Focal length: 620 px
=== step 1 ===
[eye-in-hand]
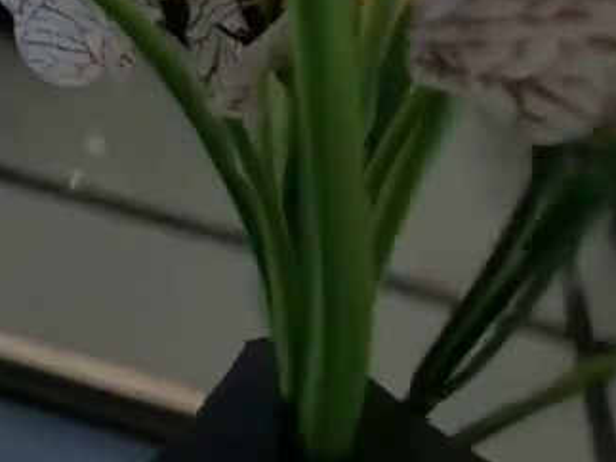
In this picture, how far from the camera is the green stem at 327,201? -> It's 0.07 meters away.
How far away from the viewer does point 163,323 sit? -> Somewhere near 1.43 meters.
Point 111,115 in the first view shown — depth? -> Point 111,115 in the first view shown sits about 1.94 meters away.
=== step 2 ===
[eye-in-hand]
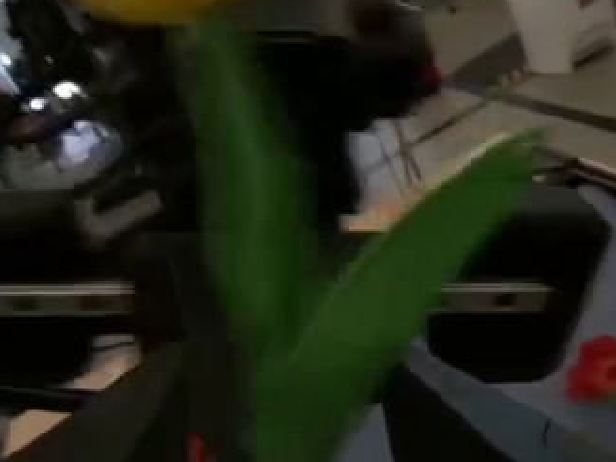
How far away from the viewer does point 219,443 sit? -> I'd say 0.12 meters.
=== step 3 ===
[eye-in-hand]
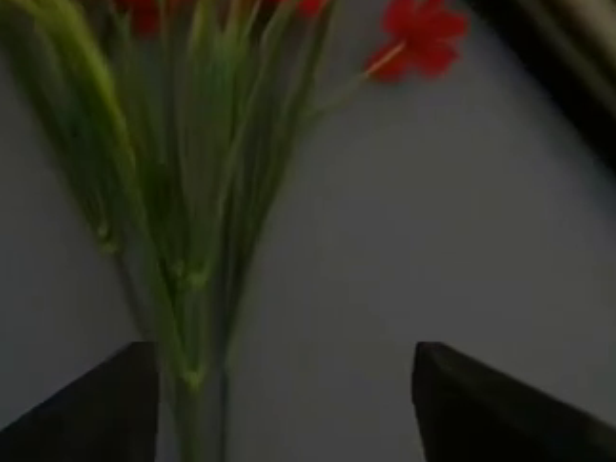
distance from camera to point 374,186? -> About 0.23 meters.
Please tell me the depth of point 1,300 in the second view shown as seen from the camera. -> I'd estimate 0.17 meters.
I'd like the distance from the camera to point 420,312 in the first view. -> The camera is 1.65 meters from point 420,312 in the first view.
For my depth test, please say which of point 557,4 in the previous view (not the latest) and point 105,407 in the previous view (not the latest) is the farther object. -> Point 557,4 in the previous view (not the latest) is more distant.
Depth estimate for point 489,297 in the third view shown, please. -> It's 0.23 meters away.
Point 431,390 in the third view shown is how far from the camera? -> Point 431,390 in the third view shown sits about 0.10 meters away.
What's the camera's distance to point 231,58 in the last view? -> 0.20 meters.
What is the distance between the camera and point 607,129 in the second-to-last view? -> Point 607,129 in the second-to-last view sits about 2.37 meters away.
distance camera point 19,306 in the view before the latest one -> Looks like 0.17 meters.
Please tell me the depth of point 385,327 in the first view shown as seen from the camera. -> Approximately 1.58 meters.
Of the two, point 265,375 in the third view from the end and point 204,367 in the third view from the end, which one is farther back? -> point 204,367 in the third view from the end
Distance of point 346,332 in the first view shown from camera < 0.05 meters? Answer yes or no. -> no
